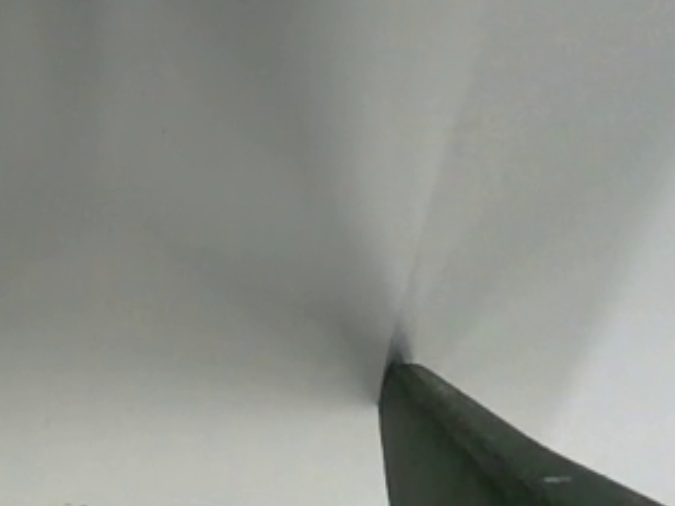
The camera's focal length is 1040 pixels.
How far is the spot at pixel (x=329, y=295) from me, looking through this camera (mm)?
Looks like 141 millimetres.
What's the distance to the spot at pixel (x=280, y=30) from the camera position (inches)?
It's about 4.5 inches away.
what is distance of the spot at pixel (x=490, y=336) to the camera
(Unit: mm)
It's roughly 153 millimetres from the lens.
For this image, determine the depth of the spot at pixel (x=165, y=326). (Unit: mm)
The spot at pixel (x=165, y=326) sits about 138 millimetres away.
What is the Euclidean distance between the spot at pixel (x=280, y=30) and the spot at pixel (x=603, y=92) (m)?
My estimate is 0.041 metres.
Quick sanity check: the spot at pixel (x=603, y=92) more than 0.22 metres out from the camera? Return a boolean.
False
